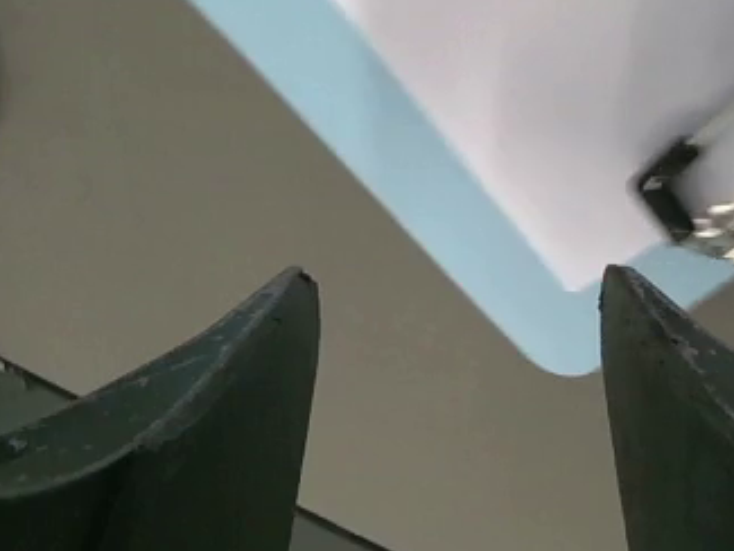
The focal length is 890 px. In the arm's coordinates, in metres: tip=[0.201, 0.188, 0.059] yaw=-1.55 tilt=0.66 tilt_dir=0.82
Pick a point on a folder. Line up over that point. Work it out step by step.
Folder: at (290, 55)
Spot straight below the gripper: (575, 174)
Error right in the picture ≈ -0.075 m
Error up in the picture ≈ 0.015 m
Picture right, in the arm's axes = (cos(yaw), sin(yaw)) = (cos(-1.55), sin(-1.55)) = (0.021, -1.000)
Picture up, in the arm's axes = (-sin(yaw), cos(yaw)) = (1.000, 0.021)
Move = error right × picture right + error up × picture up = -0.075 × (0.021, -1.000) + 0.015 × (1.000, 0.021) = (0.013, 0.075) m
New position = tip + move = (0.201, 0.188) + (0.013, 0.075) = (0.214, 0.263) m
Length of the move = √(0.013² + 0.075²) = 0.076 m
Already lined up (within 0.02 m)? 0.076 ≥ 0.02, so no
